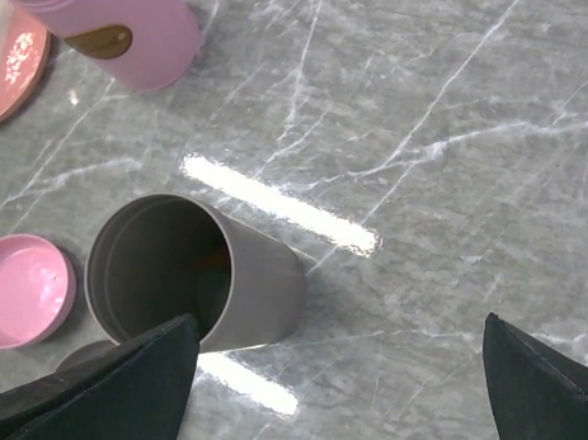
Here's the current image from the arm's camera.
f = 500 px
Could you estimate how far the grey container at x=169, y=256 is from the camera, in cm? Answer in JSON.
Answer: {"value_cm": 40.3}
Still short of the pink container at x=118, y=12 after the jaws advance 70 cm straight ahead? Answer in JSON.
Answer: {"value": false}
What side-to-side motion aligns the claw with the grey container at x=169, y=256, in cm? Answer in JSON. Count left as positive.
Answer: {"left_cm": 14.6}
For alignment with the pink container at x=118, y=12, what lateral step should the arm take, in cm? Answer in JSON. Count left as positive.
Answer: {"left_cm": 18.9}
